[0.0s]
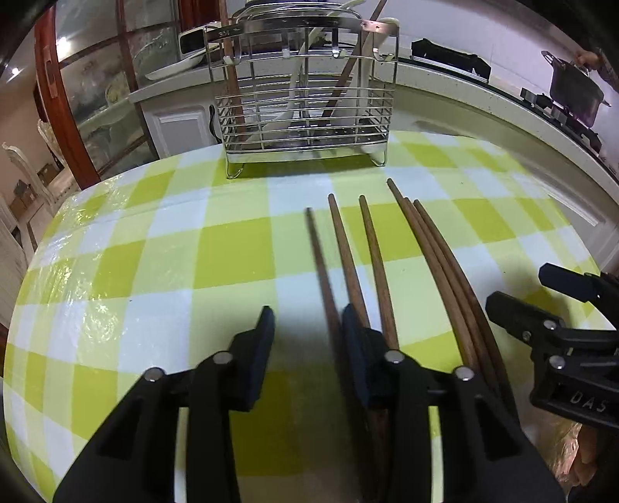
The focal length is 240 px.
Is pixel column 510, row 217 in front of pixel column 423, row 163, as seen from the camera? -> Yes
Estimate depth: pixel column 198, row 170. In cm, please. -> About 23.5 cm.
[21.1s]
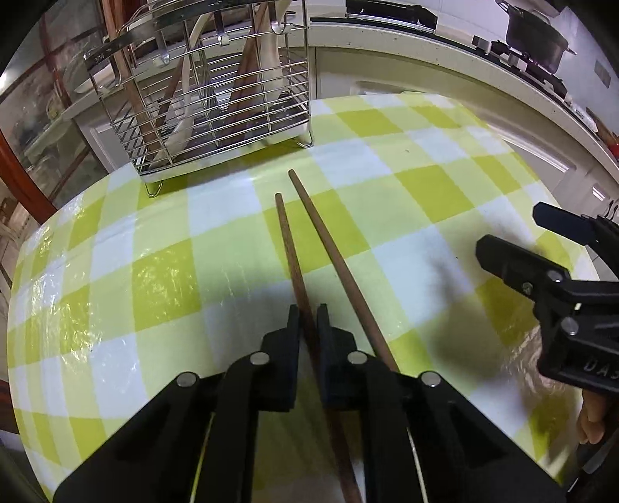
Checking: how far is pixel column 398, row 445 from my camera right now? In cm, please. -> Estimated at 4.2 cm.
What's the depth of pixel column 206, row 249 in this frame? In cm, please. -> That's 15.3 cm.
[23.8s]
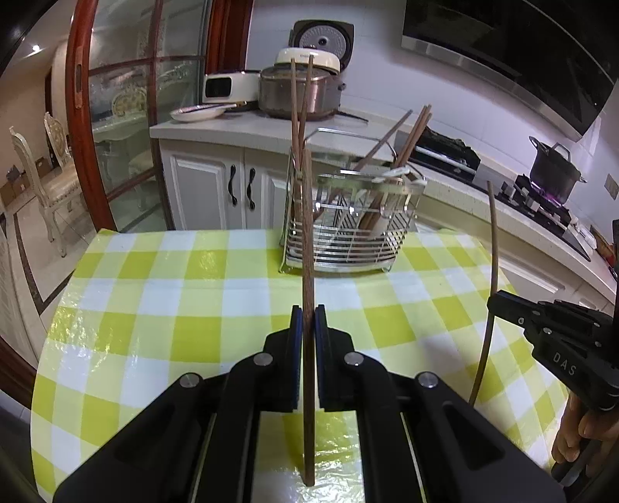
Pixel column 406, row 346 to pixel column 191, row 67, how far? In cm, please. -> 127.7 cm
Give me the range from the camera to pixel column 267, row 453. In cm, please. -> About 15.1 cm.
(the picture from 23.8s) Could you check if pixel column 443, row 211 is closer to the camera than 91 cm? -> Yes
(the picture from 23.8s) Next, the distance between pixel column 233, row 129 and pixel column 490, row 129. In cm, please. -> The distance is about 100.2 cm.
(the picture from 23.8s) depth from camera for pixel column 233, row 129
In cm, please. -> Pixel column 233, row 129 sits about 53.9 cm away.
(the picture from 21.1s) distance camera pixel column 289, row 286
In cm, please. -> Roughly 13.9 cm from the viewpoint.
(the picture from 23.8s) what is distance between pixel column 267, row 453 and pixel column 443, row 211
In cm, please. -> Close to 53.9 cm.
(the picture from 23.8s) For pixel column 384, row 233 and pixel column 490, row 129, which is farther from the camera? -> That would be pixel column 490, row 129.
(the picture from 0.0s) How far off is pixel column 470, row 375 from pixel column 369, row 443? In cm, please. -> I'd say 6.3 cm.
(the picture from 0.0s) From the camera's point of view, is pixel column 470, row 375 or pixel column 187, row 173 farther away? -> Pixel column 187, row 173 lies farther out.
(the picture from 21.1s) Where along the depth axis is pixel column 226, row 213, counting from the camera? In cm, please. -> It's about 16.8 cm away.
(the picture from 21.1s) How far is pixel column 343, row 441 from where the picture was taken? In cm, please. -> Roughly 9.5 cm from the viewpoint.
